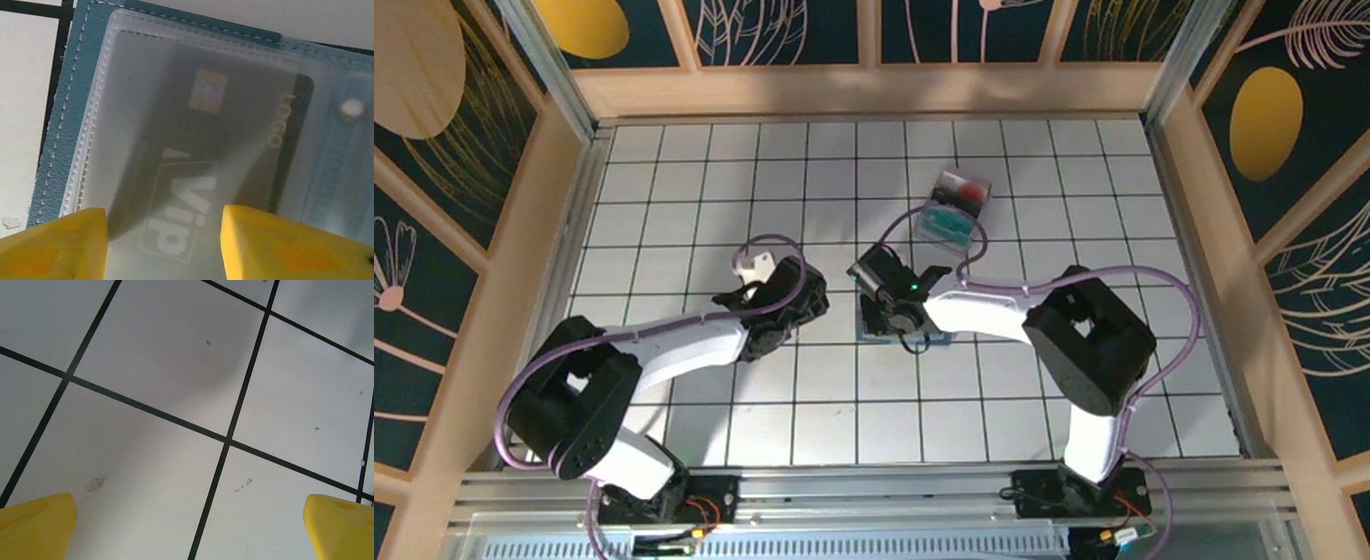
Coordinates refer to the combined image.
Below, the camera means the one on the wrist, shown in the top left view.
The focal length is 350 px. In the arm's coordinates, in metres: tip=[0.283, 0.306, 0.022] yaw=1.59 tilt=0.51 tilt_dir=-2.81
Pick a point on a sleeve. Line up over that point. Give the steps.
Sleeve: at (104, 103)
Where the gripper would land: (168, 216)
Error right in the picture ≈ -0.017 m
Error up in the picture ≈ 0.033 m
Picture right, in the arm's axes = (cos(yaw), sin(yaw)) = (cos(1.59), sin(1.59)) = (-0.019, 1.000)
Picture up, in the arm's axes = (-sin(yaw), cos(yaw)) = (-1.000, -0.019)
Move = error right × picture right + error up × picture up = -0.017 × (-0.019, 1.000) + 0.033 × (-1.000, -0.019) = (-0.033, -0.018) m
Target = tip + move = (0.283, 0.306) + (-0.033, -0.018) = (0.250, 0.288) m
Length of the move = √((-0.033)² + (-0.018)²) = 0.038 m
Lined up to begin with (within 0.02 m)? 0.038 ≥ 0.02, so no
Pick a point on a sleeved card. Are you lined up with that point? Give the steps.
Sleeved card: at (201, 147)
Where the gripper would land: (168, 216)
Error right in the picture ≈ 0.010 m
Error up in the picture ≈ 0.020 m
Picture right, in the arm's axes = (cos(yaw), sin(yaw)) = (cos(1.59), sin(1.59)) = (-0.019, 1.000)
Picture up, in the arm's axes = (-sin(yaw), cos(yaw)) = (-1.000, -0.019)
Move = error right × picture right + error up × picture up = 0.010 × (-0.019, 1.000) + 0.020 × (-1.000, -0.019) = (-0.020, 0.010) m
Target = tip + move = (0.283, 0.306) + (-0.020, 0.010) = (0.263, 0.316) m
Length of the move = √((-0.020)² + 0.010²) = 0.022 m
Lined up (within 0.02 m)? 0.022 ≥ 0.02, so no
